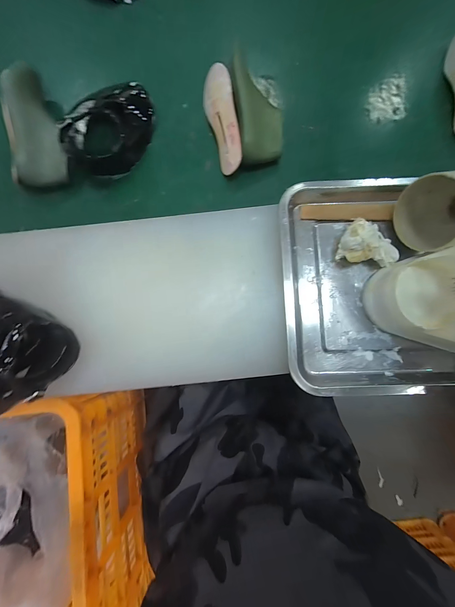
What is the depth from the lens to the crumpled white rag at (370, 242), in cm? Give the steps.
Edges: (334, 254), (399, 254)
True size parallel to the image plane: about 8.7 cm
Size in pixels = 399 - 334 = 65 px
Focal length: about 250 px
Distance from the camera = focal length * true size / size in pixels = 250 * 8.7 / 65 = 33.5 cm
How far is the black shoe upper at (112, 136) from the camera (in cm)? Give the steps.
Edges: (58, 126), (155, 126)
True size parallel to the image plane: about 15.7 cm
Size in pixels = 155 - 58 = 97 px
Distance from the camera = focal length * true size / size in pixels = 250 * 15.7 / 97 = 40.5 cm
